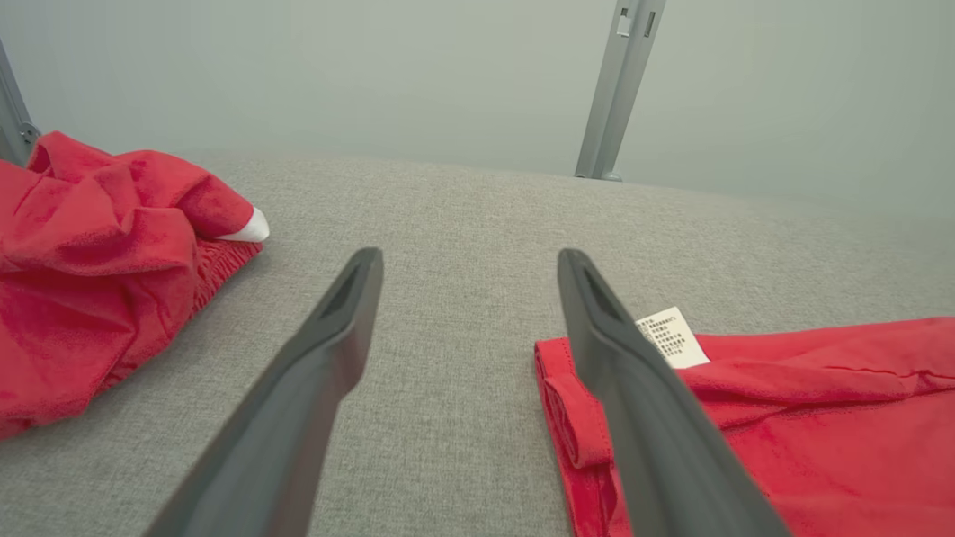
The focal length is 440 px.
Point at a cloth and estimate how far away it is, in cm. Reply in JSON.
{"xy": [58, 258], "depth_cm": 15.3}
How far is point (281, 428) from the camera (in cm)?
6.7
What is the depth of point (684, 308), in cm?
27.6
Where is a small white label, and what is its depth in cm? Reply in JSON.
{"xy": [665, 330], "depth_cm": 22.4}
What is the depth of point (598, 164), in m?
0.775
